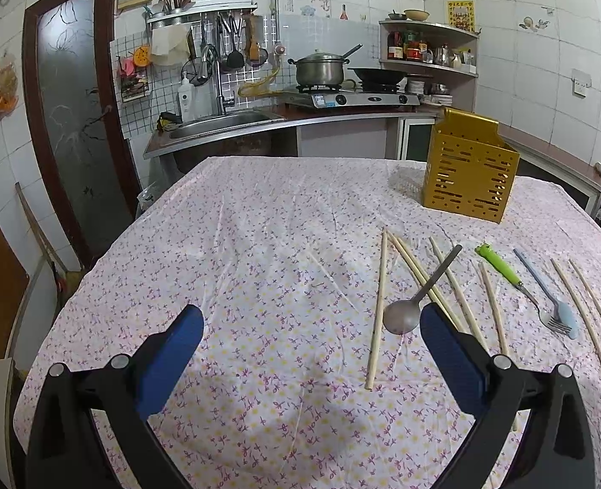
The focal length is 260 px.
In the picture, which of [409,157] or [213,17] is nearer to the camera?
[213,17]

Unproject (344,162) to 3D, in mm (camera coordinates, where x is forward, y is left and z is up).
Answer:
(560, -97, 182)

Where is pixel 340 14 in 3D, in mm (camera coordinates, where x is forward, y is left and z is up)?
(1221, -252, 1513)

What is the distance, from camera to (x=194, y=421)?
16.1 centimetres

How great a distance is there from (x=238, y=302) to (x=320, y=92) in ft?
3.762

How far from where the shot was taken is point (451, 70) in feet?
4.282

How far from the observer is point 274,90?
1.379 metres

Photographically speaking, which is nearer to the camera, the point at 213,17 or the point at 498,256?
the point at 498,256

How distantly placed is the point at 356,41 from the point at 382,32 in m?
0.267

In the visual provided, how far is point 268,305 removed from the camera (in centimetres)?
25.8

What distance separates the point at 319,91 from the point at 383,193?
0.942m

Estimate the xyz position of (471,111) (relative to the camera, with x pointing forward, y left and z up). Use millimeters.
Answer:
(1492, -1291, 1002)

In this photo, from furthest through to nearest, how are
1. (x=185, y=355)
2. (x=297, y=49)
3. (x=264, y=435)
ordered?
(x=297, y=49)
(x=264, y=435)
(x=185, y=355)

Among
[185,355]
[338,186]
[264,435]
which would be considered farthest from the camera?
[338,186]

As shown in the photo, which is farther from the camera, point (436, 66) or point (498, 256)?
point (436, 66)

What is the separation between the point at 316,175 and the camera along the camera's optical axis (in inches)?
19.79

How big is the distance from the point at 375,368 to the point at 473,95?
2.110 m

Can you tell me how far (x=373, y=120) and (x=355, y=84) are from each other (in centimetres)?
48.0

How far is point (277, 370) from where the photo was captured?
0.659ft

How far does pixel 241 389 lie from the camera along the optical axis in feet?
0.616

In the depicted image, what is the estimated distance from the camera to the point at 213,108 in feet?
4.165

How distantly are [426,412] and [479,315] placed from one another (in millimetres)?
127

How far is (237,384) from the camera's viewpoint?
7.51 inches
